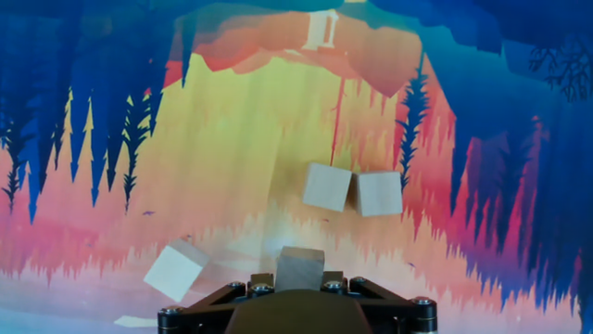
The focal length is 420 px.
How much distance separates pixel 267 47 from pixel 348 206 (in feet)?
0.45

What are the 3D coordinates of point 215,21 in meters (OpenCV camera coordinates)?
(-0.064, -0.114, 0.317)

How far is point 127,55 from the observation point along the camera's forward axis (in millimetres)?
315

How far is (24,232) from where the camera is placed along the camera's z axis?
317 millimetres

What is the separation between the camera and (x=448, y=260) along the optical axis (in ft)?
1.10

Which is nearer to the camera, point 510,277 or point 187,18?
point 187,18

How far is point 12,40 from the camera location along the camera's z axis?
31.0cm

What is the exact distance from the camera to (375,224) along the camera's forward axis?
0.33 metres

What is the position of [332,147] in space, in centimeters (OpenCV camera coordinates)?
(2.5, -2.0, 32.6)

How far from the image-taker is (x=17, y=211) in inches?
12.44

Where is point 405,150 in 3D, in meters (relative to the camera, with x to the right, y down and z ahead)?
(0.083, -0.018, 0.329)

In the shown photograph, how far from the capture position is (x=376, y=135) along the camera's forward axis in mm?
328

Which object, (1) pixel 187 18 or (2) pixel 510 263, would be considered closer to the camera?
(1) pixel 187 18

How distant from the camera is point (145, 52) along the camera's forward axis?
315 millimetres

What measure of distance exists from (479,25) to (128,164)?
0.29m

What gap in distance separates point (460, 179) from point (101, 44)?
294 millimetres

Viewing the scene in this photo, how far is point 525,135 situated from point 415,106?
91 mm

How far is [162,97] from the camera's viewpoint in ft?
1.04

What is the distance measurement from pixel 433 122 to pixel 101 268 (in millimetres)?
280

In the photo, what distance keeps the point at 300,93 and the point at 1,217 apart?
0.804ft
